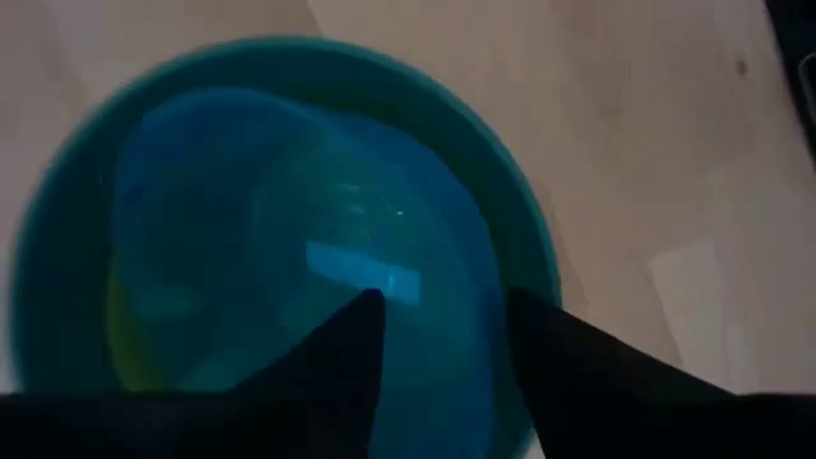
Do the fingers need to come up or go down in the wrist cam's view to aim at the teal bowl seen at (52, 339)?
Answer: down
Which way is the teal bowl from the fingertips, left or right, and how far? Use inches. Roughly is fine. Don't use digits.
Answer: left: four inches
